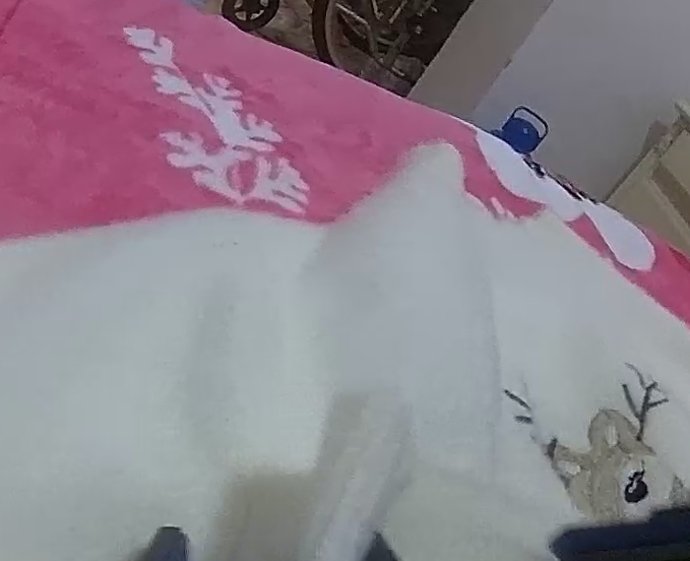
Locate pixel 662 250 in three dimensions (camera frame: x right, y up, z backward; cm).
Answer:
(29.1, 3.3, -65.3)

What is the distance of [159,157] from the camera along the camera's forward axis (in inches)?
11.63

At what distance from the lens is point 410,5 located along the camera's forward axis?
1.887 meters

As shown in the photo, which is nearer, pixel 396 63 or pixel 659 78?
pixel 659 78

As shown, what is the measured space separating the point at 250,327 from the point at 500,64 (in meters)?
1.499

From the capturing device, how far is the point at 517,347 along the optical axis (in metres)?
0.324

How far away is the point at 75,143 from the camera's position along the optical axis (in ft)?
0.887

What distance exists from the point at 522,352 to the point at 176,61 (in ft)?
0.717

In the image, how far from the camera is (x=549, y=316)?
36.1cm

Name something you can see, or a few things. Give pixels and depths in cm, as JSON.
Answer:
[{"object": "embroidered deer", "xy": [598, 454], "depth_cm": 29.6}]

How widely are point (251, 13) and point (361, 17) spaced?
12.01 inches

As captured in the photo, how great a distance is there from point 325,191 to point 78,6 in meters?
0.160

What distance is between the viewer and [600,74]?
1580 mm

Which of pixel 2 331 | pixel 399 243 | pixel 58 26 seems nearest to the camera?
pixel 2 331

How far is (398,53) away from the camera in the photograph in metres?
1.956

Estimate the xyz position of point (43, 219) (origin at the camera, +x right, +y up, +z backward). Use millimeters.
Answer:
(-97, 21, -231)

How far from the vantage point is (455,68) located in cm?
172.3

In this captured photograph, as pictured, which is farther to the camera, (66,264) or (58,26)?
(58,26)
